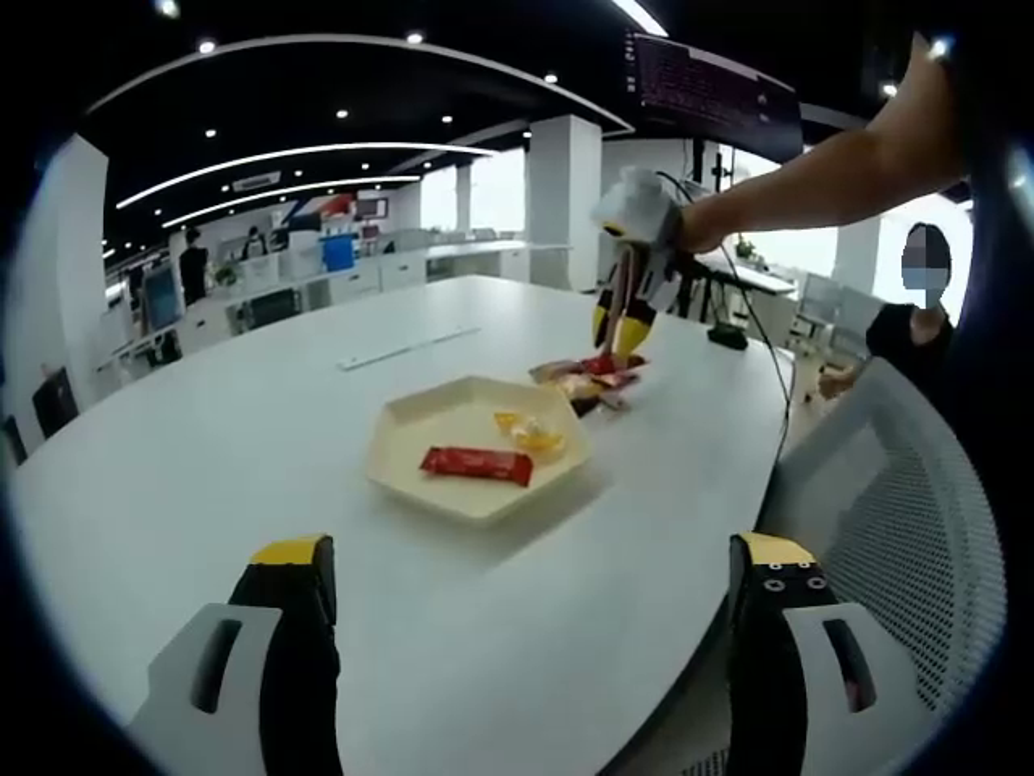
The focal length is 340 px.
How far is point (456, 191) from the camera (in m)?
5.255
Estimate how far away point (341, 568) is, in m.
0.197
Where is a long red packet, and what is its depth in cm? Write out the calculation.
Pixel: (461, 461)
Opposite edges: (425, 456), (530, 470)
Apparent size = √((530 - 425)² + (470 - 456)²) = 106 px
Real size ≈ 9.5 cm
Distance = focal length × real size / apparent size = 340 × 9.5 / 106 = 30.5 cm
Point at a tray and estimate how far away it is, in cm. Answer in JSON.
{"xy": [449, 413], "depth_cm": 38.4}
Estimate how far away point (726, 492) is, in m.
0.272
